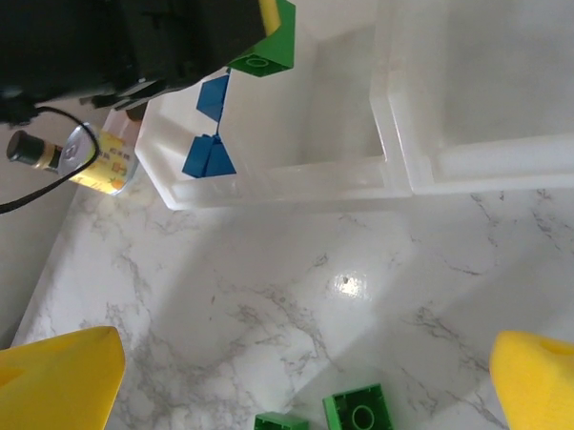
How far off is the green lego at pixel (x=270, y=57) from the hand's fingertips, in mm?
153 mm
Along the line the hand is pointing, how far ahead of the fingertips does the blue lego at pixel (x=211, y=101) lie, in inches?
12.3 in
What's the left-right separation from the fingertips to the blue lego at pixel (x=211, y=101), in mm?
Left 98 mm
